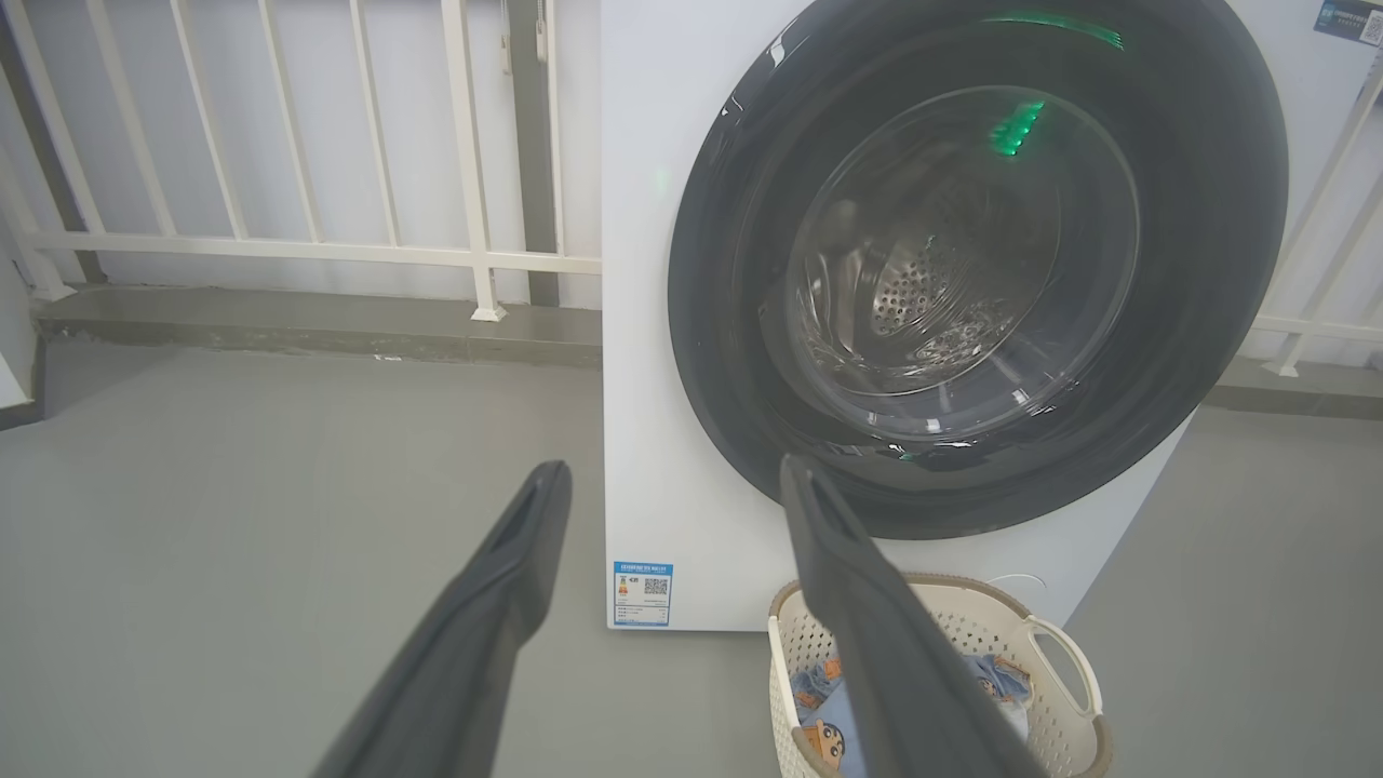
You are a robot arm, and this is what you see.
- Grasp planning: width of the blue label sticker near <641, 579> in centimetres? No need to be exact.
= 6
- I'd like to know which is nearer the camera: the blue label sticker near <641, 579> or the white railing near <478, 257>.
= blue label sticker
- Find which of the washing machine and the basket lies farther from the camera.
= basket
